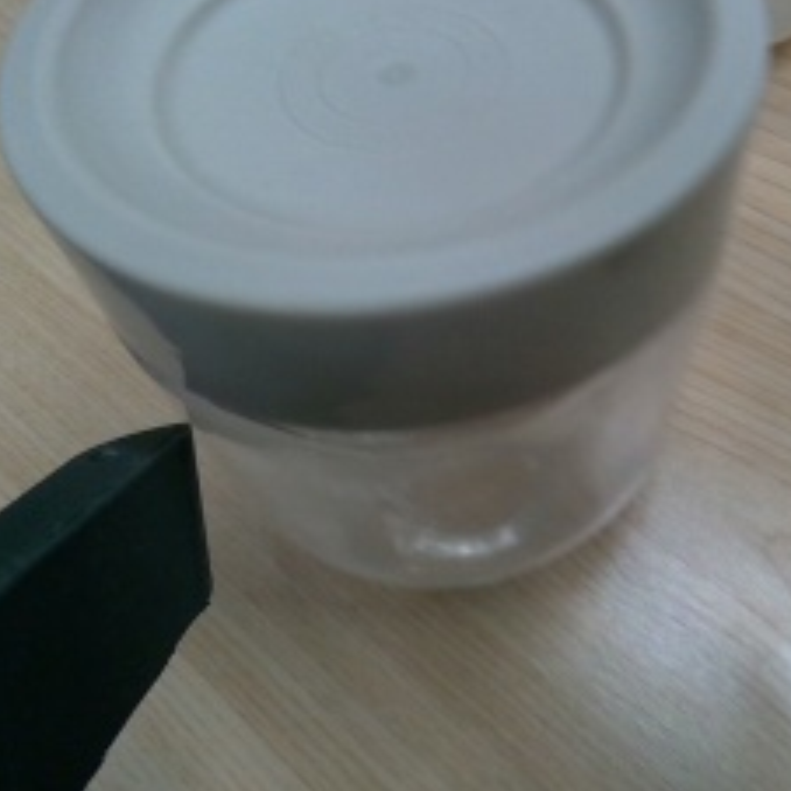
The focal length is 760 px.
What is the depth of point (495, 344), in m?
0.07
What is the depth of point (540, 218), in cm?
6.3
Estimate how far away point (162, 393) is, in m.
0.16
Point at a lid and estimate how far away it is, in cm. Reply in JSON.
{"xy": [344, 155], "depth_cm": 7.7}
